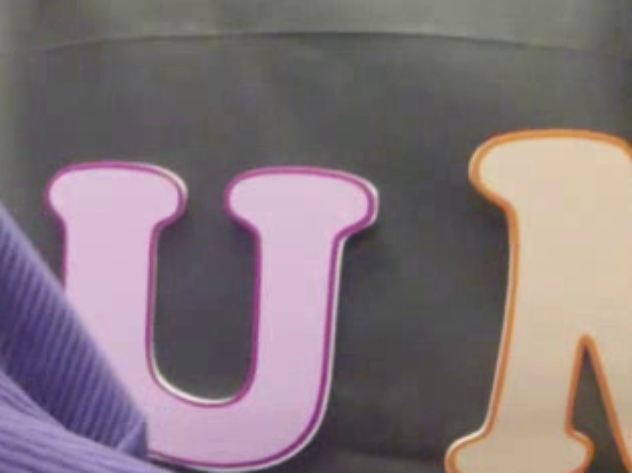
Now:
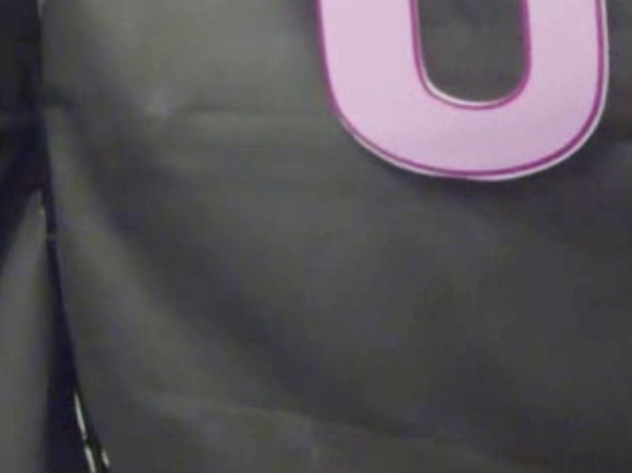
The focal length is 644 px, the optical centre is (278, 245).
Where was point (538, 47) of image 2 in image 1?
[265, 354]
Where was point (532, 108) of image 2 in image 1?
[253, 411]
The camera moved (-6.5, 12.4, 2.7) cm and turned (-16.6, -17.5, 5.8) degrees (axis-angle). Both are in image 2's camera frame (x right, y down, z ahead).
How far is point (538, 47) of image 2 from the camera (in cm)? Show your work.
Same point in image 1: (265, 354)
Lens distortion: too large to triangulate
Estimated depth ≈ 47.5 cm
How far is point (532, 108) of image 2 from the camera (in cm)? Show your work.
Same point in image 1: (253, 411)
Lens distortion: too large to triangulate
Estimated depth ≈ 49.0 cm
